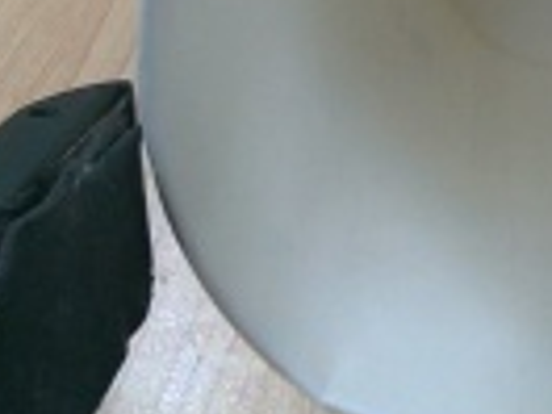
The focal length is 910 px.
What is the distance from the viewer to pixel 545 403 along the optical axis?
0.290 feet

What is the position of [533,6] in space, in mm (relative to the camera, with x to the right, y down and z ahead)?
(38, -29, 128)

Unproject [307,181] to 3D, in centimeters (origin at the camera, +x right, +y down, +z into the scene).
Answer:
(0.4, -0.3, 10.1)

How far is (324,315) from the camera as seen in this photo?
0.10 m

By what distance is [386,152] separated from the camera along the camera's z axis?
11.1cm

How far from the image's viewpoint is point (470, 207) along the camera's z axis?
10.9 cm

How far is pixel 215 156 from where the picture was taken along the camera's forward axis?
93 mm

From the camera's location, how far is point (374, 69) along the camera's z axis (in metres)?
0.11

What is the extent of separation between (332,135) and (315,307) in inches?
0.81

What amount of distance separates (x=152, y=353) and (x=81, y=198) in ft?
0.41

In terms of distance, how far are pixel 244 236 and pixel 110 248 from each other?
0.044 ft

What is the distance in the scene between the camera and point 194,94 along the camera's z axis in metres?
0.09

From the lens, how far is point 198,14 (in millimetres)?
88

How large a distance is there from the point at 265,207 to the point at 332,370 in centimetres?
1.8

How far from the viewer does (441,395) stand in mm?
92

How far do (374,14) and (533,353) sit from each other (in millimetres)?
48

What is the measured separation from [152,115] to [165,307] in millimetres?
131

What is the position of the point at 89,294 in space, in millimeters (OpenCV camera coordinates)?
(-17, 8, 92)
